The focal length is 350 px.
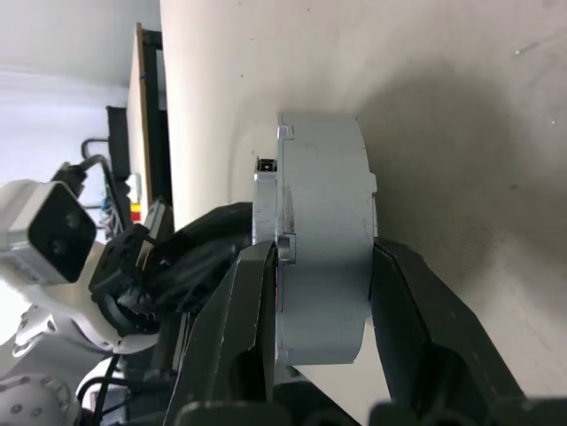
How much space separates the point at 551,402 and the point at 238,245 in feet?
0.40

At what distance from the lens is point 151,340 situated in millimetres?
205

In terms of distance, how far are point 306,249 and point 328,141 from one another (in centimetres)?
3.2

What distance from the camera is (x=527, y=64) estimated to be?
8.5 centimetres

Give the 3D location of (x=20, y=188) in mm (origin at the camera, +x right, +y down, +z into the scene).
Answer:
(-125, -13, 168)

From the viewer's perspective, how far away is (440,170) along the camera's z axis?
0.355 ft

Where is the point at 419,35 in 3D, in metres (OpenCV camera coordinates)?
(0.045, -0.058, 0.111)

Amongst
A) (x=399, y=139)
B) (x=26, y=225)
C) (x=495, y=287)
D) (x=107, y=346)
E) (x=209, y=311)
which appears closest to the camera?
(x=209, y=311)

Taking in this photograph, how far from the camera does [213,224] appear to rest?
165 millimetres

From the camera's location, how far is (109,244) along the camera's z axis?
0.18 meters

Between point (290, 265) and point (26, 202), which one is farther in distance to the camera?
point (26, 202)

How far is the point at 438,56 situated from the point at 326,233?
0.07 metres

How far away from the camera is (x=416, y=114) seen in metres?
0.12

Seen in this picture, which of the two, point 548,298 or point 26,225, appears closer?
point 548,298

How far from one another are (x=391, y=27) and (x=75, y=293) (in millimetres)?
188

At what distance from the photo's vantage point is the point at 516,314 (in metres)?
0.09

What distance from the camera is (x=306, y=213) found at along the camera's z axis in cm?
8.8

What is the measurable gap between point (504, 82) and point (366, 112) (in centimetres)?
5.3

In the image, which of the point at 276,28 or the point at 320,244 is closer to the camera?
the point at 320,244

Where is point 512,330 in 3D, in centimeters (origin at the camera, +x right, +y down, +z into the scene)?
(6.3, 3.1, 9.4)

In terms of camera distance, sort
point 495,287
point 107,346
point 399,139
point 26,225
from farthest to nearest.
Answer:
point 107,346, point 26,225, point 399,139, point 495,287

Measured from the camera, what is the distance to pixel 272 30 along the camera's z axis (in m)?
0.20
